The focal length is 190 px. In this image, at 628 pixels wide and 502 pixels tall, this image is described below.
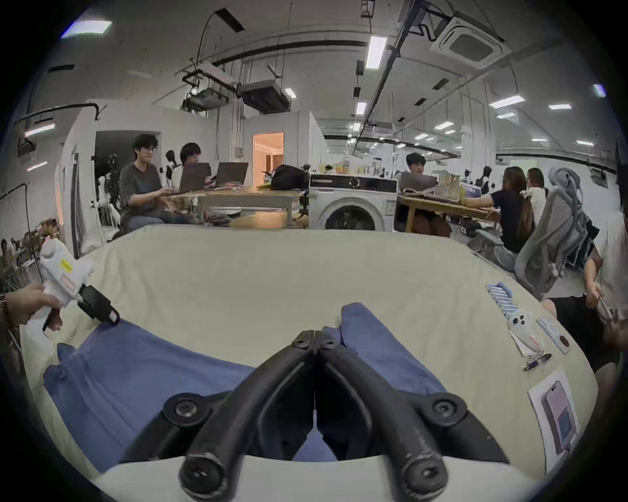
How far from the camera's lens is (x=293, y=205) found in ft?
4.132

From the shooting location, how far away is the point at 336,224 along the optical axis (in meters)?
1.284

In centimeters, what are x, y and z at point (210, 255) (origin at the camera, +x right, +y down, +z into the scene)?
(-35.3, 1.5, 57.3)

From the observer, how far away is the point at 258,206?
3.849 ft

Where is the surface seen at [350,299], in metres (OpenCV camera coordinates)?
(0.078, 0.103, 0.388)

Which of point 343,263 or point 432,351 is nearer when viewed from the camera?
point 432,351

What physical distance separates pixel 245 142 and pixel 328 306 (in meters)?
6.714

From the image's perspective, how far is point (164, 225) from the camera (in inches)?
39.82

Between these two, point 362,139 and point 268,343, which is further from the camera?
point 362,139

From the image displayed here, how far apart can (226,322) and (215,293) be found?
0.351 ft

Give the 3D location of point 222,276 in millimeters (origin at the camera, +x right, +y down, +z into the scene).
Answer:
(-244, 67, 455)

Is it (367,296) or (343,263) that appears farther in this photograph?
(343,263)

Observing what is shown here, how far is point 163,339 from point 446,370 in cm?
47.8

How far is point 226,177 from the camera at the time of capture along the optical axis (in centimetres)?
133.2

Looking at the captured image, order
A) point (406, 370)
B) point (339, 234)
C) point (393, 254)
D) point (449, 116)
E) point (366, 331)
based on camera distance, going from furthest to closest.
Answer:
1. point (449, 116)
2. point (339, 234)
3. point (393, 254)
4. point (366, 331)
5. point (406, 370)

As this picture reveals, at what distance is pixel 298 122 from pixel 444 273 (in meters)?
6.379

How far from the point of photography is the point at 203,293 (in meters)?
0.379

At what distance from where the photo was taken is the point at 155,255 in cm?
54.3

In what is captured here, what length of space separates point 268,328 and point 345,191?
1039 millimetres

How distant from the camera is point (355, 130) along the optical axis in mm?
6272

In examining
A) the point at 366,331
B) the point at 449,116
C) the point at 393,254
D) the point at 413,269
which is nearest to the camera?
the point at 366,331

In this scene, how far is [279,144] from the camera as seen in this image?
5.560 m

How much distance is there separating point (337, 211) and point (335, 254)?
0.682 meters
